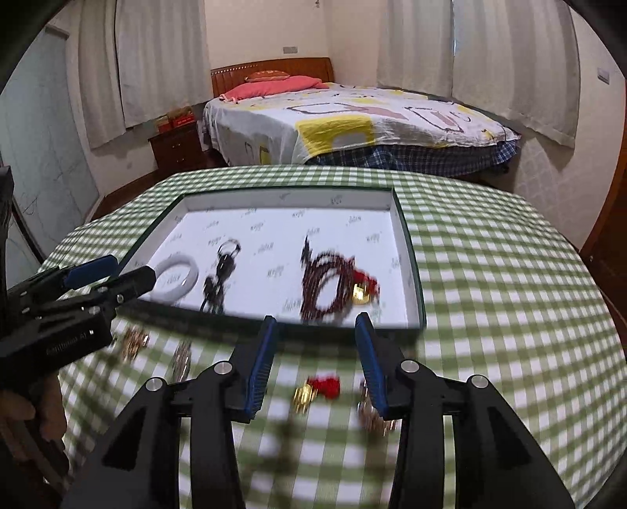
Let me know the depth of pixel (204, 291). approximately 22.4 centimeters
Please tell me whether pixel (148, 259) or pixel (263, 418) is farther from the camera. pixel (148, 259)
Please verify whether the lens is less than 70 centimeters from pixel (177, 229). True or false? true
